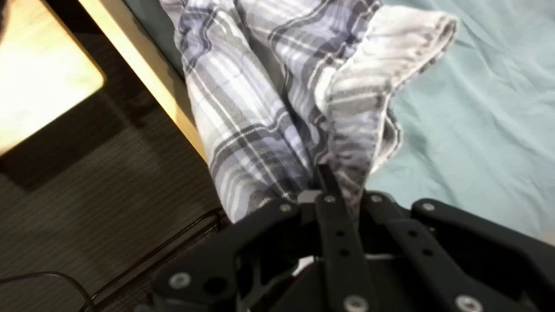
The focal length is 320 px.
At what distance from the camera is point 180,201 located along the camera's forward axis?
138.4 centimetres

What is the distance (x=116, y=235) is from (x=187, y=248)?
1.007ft

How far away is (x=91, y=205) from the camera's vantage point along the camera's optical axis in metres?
1.32

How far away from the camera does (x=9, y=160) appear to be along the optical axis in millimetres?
1222

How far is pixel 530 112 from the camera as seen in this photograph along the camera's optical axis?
2.023ft

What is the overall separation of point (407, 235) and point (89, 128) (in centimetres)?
138.7

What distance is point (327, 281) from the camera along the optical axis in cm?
7.6

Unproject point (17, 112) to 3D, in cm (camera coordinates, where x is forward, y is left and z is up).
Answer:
(54.7, 45.0, 7.8)

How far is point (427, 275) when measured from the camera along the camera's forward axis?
0.08 metres

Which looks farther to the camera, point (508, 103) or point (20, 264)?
point (20, 264)

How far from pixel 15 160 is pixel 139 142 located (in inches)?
18.14

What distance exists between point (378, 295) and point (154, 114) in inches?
51.38

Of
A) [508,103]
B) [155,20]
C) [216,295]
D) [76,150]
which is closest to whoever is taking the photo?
[216,295]

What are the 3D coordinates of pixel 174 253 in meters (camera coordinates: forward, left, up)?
(1.446, 0.481, -0.439)

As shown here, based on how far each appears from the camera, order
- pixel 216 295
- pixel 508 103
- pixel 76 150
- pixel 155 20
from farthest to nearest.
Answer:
1. pixel 76 150
2. pixel 508 103
3. pixel 155 20
4. pixel 216 295

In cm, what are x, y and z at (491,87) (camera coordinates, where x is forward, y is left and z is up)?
(59.3, -39.5, 13.0)

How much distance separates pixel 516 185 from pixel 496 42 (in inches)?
11.71

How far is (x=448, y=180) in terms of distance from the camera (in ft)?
2.10

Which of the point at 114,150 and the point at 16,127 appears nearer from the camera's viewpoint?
the point at 16,127

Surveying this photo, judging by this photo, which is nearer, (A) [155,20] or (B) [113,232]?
(A) [155,20]

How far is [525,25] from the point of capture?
1.880 ft

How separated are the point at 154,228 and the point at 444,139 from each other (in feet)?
4.01

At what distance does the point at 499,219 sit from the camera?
672mm
